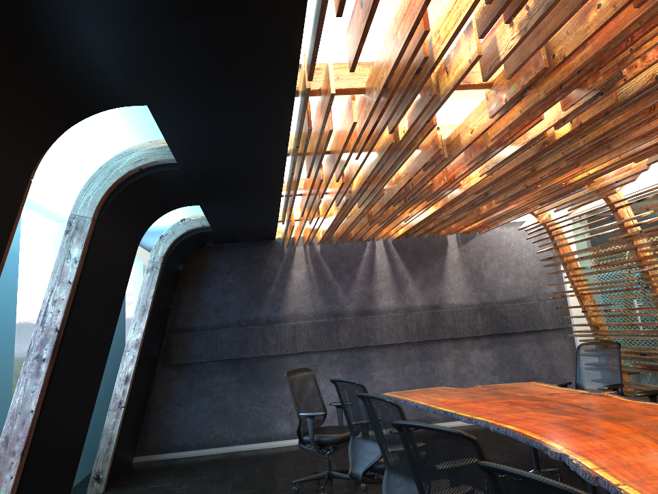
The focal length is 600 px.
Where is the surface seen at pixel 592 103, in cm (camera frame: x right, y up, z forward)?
(169, 91, 374)

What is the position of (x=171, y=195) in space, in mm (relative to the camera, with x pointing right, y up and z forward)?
(-1527, 499, 5785)

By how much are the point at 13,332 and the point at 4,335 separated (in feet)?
0.73

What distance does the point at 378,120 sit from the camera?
370 centimetres

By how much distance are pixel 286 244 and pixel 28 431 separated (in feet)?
18.7

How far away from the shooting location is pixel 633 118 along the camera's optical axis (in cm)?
421

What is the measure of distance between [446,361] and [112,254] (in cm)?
607

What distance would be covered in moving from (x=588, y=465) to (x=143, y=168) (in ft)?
12.3

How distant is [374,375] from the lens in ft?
31.8

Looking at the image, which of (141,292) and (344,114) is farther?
(141,292)

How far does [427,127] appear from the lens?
4038 millimetres

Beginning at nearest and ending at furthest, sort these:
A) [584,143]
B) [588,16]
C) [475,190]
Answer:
[588,16]
[584,143]
[475,190]

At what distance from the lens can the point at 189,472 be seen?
26.9 ft

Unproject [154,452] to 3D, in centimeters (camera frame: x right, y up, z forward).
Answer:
(-254, -294, 923)

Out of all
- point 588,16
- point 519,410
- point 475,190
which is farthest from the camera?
point 475,190

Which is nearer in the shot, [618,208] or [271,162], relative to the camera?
[271,162]

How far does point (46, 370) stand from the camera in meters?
4.52

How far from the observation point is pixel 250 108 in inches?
143

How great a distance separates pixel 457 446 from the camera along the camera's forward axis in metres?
2.79

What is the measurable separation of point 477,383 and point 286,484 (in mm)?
3922

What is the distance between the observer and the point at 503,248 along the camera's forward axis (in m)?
10.2

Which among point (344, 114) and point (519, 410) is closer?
point (344, 114)

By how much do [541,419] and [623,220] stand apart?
9.30 ft
